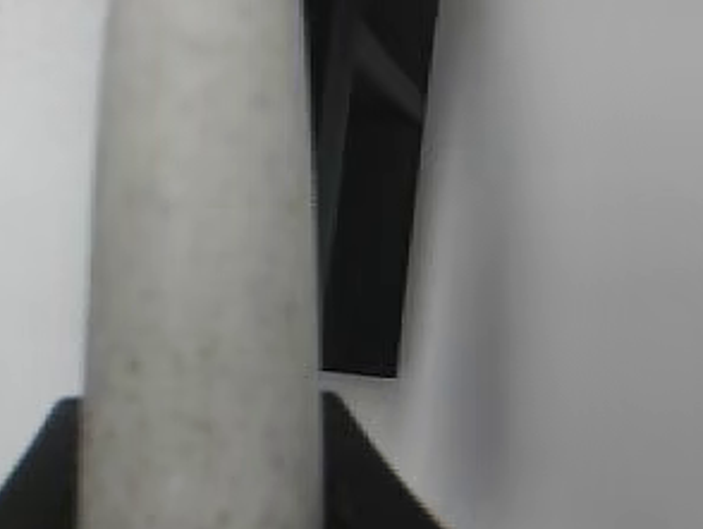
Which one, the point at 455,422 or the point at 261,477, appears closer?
the point at 261,477

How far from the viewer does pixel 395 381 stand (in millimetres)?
358

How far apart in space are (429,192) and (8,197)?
12.7 cm

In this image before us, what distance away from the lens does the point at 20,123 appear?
1.136 ft

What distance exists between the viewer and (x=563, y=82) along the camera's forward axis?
35.8 centimetres

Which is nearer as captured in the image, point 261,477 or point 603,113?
point 261,477

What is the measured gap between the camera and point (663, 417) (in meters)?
0.36

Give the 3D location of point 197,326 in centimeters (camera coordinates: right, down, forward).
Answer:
(-1.2, 0.5, 8.9)

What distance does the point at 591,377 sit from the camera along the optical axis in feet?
1.19

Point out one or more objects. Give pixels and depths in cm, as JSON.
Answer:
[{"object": "close knife handle", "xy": [197, 190], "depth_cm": 9.1}]

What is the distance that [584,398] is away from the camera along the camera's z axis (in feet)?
1.19

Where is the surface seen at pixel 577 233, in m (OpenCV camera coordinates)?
(0.067, -0.009, 0.360)

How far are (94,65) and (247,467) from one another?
27.8 centimetres

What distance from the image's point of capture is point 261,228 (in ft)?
0.30

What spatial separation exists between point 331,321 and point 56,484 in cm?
25.5

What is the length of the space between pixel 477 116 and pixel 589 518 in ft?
0.41

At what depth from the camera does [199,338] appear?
0.292ft
